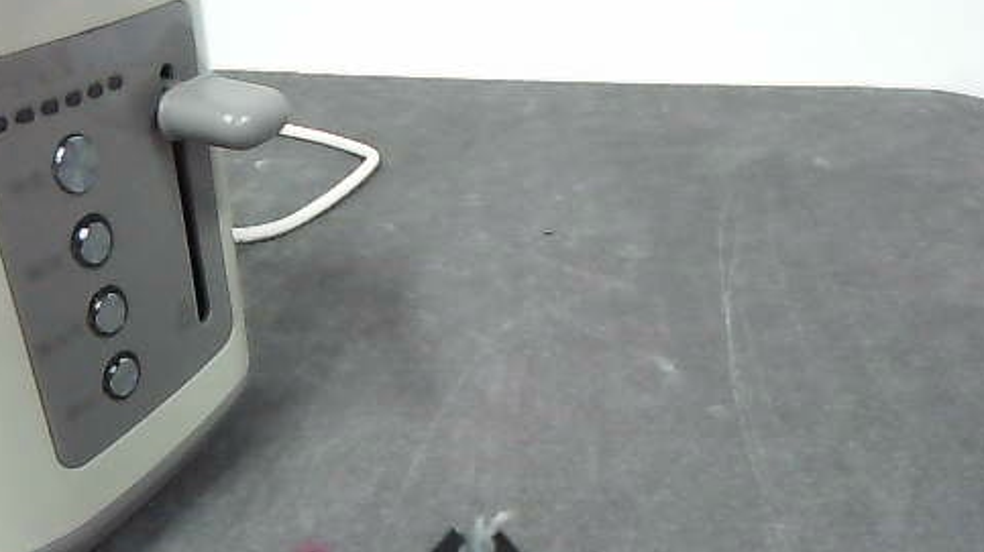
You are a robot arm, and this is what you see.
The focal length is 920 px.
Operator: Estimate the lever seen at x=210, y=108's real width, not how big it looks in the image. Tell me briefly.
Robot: A grasp on the lever seen at x=210, y=108 requires a jaw opening of about 32 mm.
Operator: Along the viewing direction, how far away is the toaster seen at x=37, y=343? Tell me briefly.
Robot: The toaster seen at x=37, y=343 appears at a camera distance of 226 mm.
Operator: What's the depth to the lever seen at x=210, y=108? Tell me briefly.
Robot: Looking through the camera, the lever seen at x=210, y=108 is about 242 mm away.
